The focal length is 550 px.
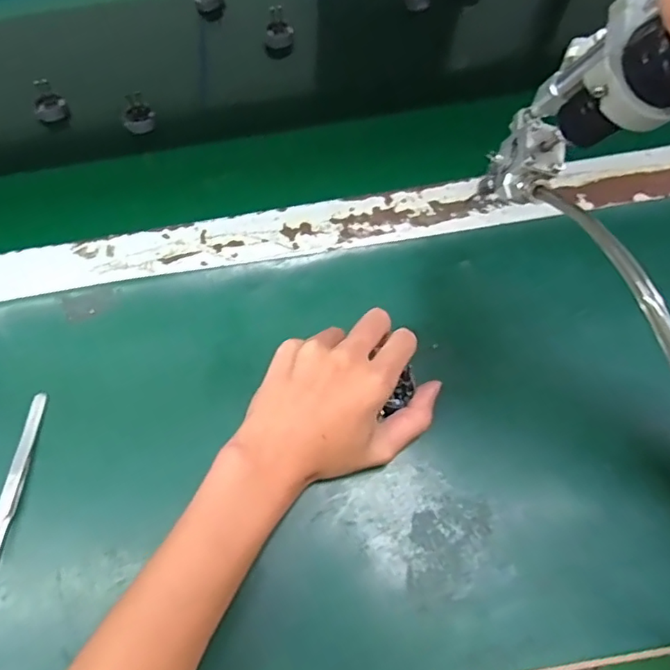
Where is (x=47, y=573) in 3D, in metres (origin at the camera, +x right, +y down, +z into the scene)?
(-0.183, 0.151, 0.338)

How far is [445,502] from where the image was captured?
0.371 meters

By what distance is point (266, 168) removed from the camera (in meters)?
0.491

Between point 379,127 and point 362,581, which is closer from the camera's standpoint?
point 362,581

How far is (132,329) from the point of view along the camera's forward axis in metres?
0.402

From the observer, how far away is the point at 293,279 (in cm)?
42.7

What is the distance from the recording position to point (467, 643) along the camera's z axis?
0.337 metres

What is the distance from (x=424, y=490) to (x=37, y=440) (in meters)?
0.265

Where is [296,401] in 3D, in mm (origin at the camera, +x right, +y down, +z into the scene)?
(-24, 39, 331)

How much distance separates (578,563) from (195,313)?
0.301 meters

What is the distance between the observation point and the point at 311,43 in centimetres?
81.0

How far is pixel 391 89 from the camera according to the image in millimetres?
892

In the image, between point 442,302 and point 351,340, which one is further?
point 442,302

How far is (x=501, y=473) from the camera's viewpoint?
383mm

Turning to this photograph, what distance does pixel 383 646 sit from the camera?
1.102 ft

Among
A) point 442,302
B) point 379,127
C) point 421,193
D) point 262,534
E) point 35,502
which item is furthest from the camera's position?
point 379,127

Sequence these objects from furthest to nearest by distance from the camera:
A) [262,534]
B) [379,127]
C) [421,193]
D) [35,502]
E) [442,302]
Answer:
[379,127]
[421,193]
[442,302]
[35,502]
[262,534]

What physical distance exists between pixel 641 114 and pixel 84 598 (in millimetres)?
383

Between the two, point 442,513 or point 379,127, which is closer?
point 442,513

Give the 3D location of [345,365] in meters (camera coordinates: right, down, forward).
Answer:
(0.005, 0.018, 0.332)

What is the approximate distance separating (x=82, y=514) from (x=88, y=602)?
0.174 feet

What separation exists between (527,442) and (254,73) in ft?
2.405

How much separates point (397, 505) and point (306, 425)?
87 mm
